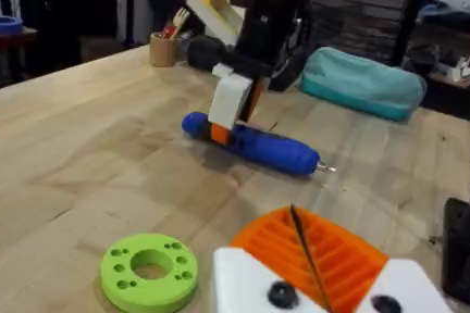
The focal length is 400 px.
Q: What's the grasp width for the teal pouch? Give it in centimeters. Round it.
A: 10
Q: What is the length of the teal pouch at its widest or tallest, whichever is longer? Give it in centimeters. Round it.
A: 23
